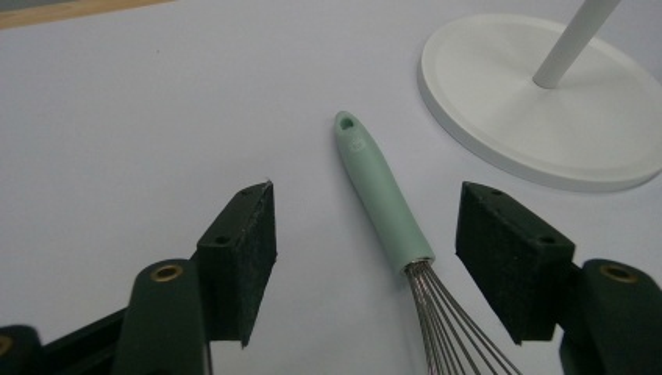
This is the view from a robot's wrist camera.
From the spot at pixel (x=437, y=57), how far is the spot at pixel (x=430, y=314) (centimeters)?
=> Roughly 22.2 cm
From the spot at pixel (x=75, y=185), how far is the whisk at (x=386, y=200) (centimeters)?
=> Roughly 19.1 cm
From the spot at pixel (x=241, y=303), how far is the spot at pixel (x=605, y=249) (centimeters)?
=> Roughly 23.3 cm
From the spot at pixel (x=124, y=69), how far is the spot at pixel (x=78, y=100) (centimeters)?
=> Roughly 4.4 cm
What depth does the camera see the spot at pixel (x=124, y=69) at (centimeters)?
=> Roughly 27.4 cm
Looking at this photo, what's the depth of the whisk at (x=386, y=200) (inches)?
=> Roughly 7.4 in
